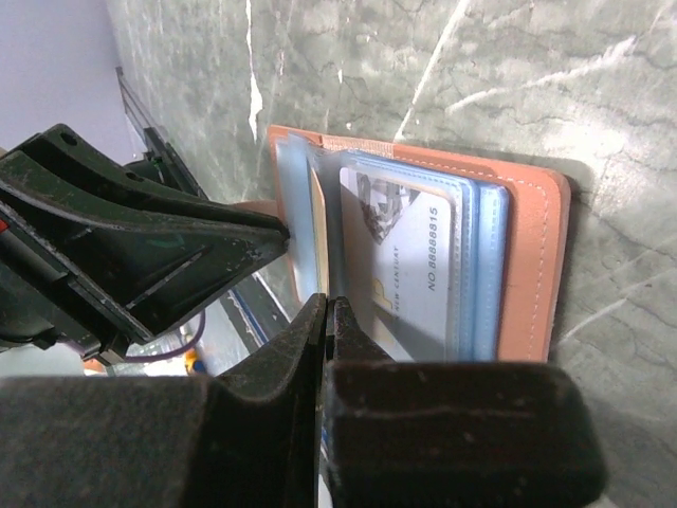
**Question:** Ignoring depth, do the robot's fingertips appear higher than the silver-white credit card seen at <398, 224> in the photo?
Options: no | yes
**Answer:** no

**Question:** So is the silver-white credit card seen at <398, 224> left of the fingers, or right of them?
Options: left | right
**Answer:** right

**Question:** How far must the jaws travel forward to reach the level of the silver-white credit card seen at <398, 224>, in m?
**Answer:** 0.007 meters.

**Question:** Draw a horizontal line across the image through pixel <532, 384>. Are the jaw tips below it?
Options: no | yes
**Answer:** no

